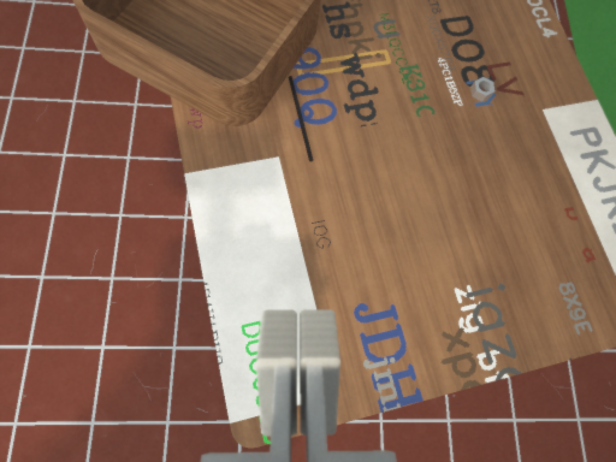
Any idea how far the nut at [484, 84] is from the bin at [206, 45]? 23.3 cm
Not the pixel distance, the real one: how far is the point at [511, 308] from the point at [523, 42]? 24.0 cm
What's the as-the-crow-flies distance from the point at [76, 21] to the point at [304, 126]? 20.7 cm
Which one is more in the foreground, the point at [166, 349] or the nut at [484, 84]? the point at [166, 349]
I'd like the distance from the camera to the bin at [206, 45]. 36.9 cm
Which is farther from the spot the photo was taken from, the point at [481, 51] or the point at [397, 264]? the point at [481, 51]
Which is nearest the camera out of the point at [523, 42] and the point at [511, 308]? the point at [511, 308]
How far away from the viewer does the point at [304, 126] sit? 35.6 cm
